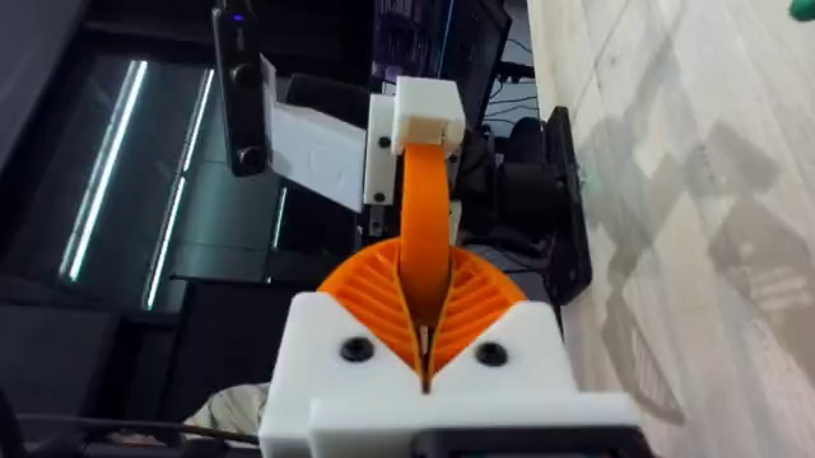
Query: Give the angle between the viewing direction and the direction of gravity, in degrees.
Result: 86°.
